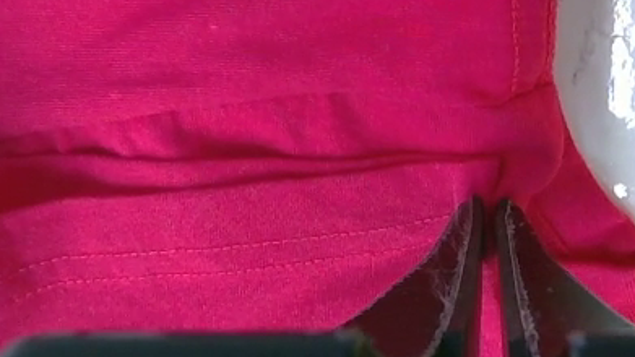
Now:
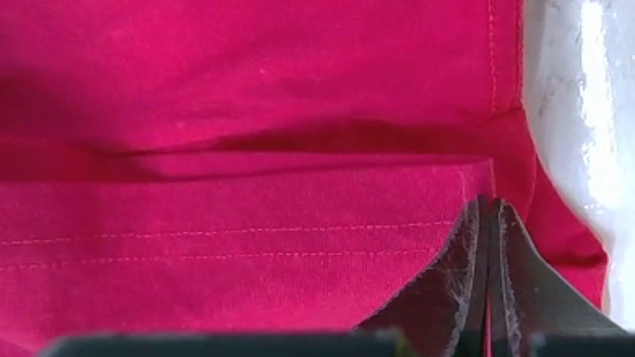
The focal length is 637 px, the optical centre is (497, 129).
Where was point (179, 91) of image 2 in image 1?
[107, 49]
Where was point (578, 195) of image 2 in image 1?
[619, 179]
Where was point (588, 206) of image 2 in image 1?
[631, 193]
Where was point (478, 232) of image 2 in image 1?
on the gripper
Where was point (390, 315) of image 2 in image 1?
on the gripper
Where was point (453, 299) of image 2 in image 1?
on the gripper
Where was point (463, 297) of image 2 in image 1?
on the gripper
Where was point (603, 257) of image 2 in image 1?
out of view
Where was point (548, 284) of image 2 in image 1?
on the gripper
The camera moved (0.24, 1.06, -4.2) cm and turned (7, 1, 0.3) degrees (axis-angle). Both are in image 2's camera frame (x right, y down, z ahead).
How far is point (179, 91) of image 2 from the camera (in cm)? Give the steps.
Match in image 1: (107, 49)
Lens distortion: small
Corrected for the turn = (107, 49) rotated by (-7, -1, -0.3) degrees = (94, 129)
Parallax in x = 94 - 179 = -85 px
Pixels from centre = 94 - 497 = -403 px
Depth = (focal length * move right - pixels from centre * move ahead) / parallax = (637 * 0.24 - (-403) * (-4.2)) / (-85) = (152.88 - 1692.6) / (-85) = -1539.72 / (-85) = 18.1 cm
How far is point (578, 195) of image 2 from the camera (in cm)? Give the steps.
Match in image 1: (619, 179)
Lens distortion: small
Corrected for the turn = (619, 179) rotated by (-7, -1, -0.3) degrees = (610, 258)
Parallax in y = 258 - 195 = 63 px
Pixels from centre = 258 - 129 = 129 px
Depth = (focal length * move down - pixels from centre * move ahead) / parallax = (637 * 1.06 - 129 * (-4.2)) / 63 = (675.22 - (-541.8)) / 63 = 1217.02 / 63 = 19.3 cm
